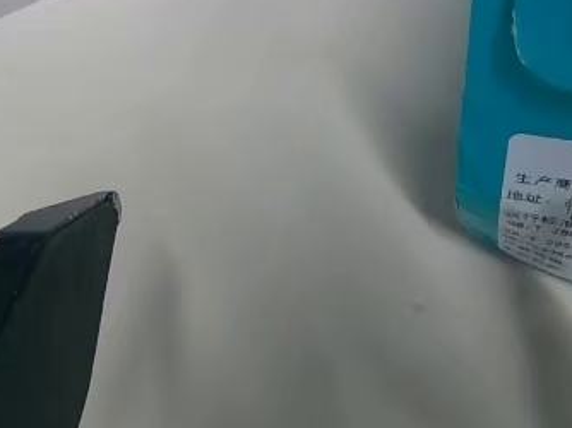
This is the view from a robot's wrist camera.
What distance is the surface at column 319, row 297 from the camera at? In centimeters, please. That's 13.2 centimeters.
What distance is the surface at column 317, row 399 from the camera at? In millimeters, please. 121 millimeters or so.
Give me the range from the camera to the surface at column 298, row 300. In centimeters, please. Maybe 13.3 centimeters.
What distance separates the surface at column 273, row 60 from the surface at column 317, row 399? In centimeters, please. Close to 8.8 centimeters.
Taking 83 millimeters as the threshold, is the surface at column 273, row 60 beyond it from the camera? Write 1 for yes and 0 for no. 1
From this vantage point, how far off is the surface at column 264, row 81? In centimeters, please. The surface at column 264, row 81 sits about 16.8 centimeters away.
